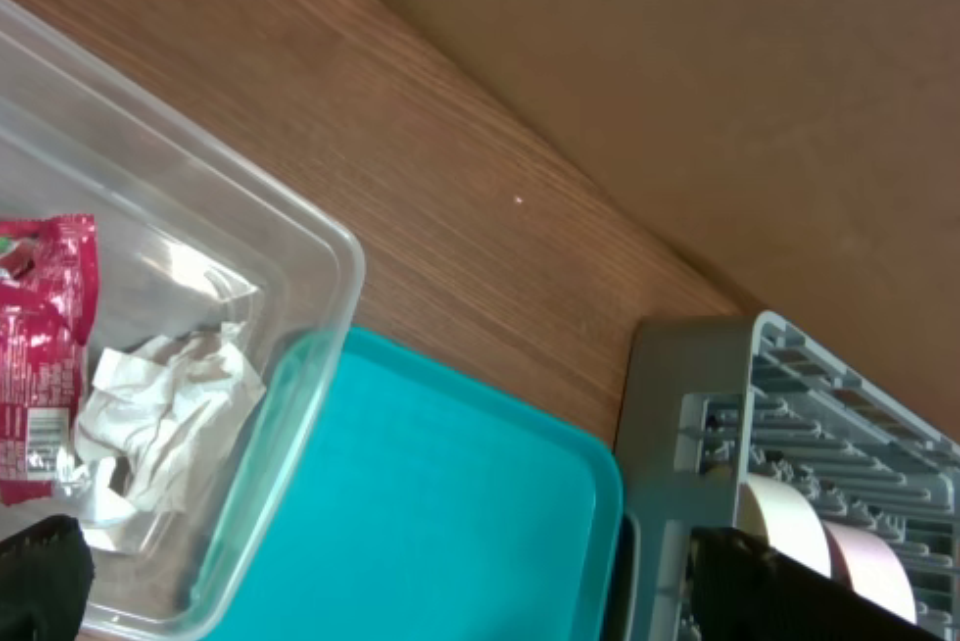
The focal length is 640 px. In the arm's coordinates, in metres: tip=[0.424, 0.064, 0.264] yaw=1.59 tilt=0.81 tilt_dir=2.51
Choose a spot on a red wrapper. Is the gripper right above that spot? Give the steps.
Red wrapper: at (10, 389)
Going straight down, the gripper lands at: (113, 462)
Error right in the picture ≈ -0.044 m
Error up in the picture ≈ 0.032 m
Picture right, in the arm's axes = (cos(yaw), sin(yaw)) = (cos(1.59), sin(1.59)) = (-0.019, 1.000)
Picture up, in the arm's axes = (-sin(yaw), cos(yaw)) = (-1.000, -0.019)
Move = error right · picture right + error up · picture up = -0.044 · (-0.019, 1.000) + 0.032 · (-1.000, -0.019) = (-0.031, -0.045) m
Target = tip + move = (0.424, 0.064) + (-0.031, -0.045) = (0.393, 0.019) m
Length of the move = √((-0.031)² + (-0.045)²) = 0.055 m
Lined up (within 0.02 m)? 0.055 ≥ 0.02, so no
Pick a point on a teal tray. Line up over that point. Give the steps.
Teal tray: at (428, 571)
Going straight down, the gripper lands at: (113, 462)
Error right in the picture ≈ 0.199 m
Error up in the picture ≈ -0.075 m
Picture right, in the arm's axes = (cos(yaw), sin(yaw)) = (cos(1.59), sin(1.59)) = (-0.019, 1.000)
Picture up, in the arm's axes = (-sin(yaw), cos(yaw)) = (-1.000, -0.019)
Move = error right · picture right + error up · picture up = 0.199 · (-0.019, 1.000) + (-0.075) · (-1.000, -0.019) = (0.071, 0.200) m
Target = tip + move = (0.424, 0.064) + (0.071, 0.200) = (0.495, 0.264) m
Length of the move = √(0.071² + 0.200²) = 0.212 m
Lined up before the move (within 0.02 m)? 0.212 ≥ 0.02, so no
